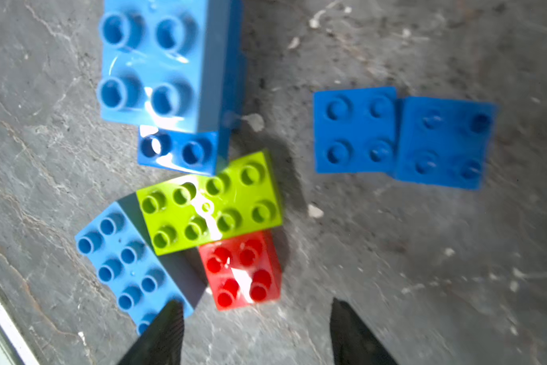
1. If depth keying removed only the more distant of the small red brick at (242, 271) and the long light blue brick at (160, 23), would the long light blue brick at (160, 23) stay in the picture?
yes
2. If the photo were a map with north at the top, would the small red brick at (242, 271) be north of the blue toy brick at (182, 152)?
no
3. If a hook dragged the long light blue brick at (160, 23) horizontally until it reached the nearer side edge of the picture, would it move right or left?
left
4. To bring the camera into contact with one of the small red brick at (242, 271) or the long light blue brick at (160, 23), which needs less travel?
the long light blue brick
